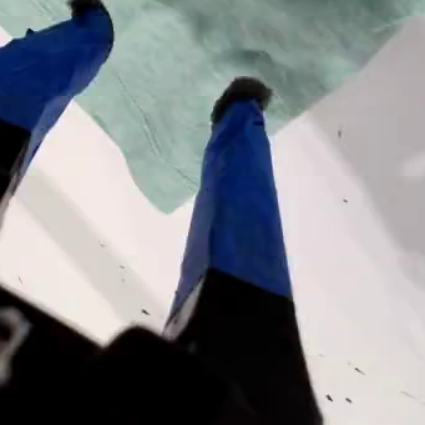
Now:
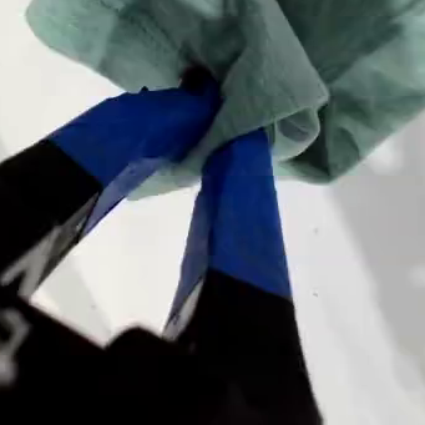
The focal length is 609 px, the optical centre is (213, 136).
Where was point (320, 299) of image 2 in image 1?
[348, 200]
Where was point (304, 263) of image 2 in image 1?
[324, 162]
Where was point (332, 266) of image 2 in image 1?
[356, 160]
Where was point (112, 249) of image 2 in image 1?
[108, 182]
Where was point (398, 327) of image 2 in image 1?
out of view
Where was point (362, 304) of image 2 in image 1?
[396, 198]
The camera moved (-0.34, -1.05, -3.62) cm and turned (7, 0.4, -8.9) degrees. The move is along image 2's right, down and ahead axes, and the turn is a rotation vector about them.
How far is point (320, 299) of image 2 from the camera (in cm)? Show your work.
Same point in image 1: (348, 200)
Lens distortion: small
Without the rotation = (348, 200) rotated by (-7, -0.4, 8.9) degrees = (329, 297)
Parallax in x = 329 - 320 = 9 px, too small to triangulate
Depth by eye ~ 24.3 cm
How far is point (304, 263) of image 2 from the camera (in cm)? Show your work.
Same point in image 1: (324, 162)
Lens distortion: small
Without the rotation = (324, 162) rotated by (-7, -0.4, 8.9) degrees = (310, 254)
Parallax in y = 254 - 263 = -9 px, too small to triangulate
Depth by eye ~ 24.1 cm
